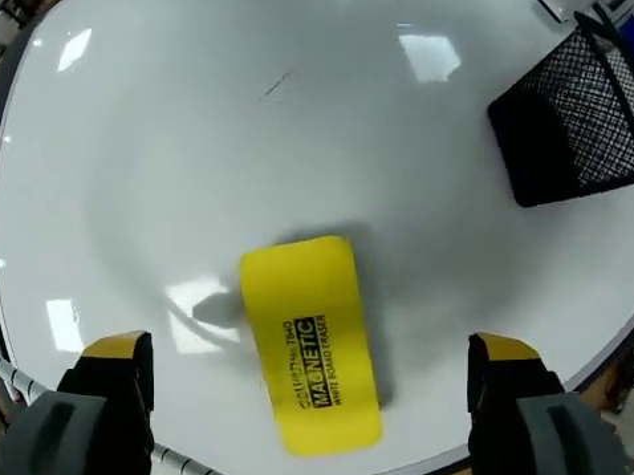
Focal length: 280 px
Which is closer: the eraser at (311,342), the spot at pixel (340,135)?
eraser at (311,342)
